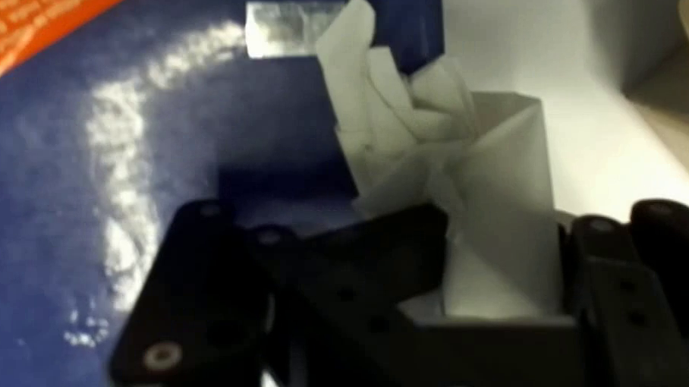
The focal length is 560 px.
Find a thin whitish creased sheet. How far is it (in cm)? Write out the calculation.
Pixel: (442, 144)
Endpoints: (354, 179), (544, 131)
Apparent size = √((544 - 354)² + (179 - 131)²) = 196 px
Real size ≈ 4.9 cm
Distance = focal length × real size / apparent size = 560 × 4.9 / 196 = 14.0 cm
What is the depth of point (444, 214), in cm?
13.4
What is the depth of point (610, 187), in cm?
19.9
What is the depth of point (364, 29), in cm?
14.1
